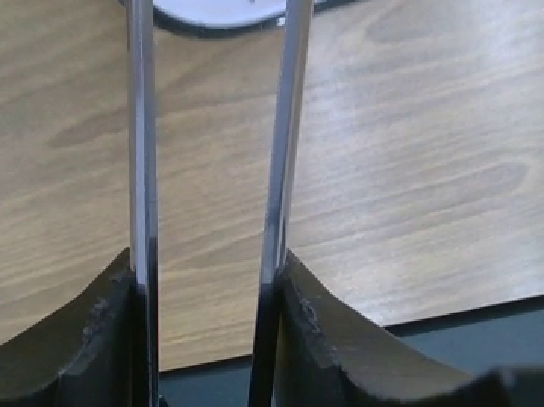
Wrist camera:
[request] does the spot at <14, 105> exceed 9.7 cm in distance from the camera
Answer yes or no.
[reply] yes
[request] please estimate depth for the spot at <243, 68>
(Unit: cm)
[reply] 22.9
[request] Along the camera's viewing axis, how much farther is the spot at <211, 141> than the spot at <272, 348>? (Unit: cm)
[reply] 12.6
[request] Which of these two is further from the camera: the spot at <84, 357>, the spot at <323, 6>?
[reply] spot at <323, 6>
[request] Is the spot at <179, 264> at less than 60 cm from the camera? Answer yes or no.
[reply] yes
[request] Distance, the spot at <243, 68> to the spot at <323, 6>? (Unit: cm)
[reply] 4.2
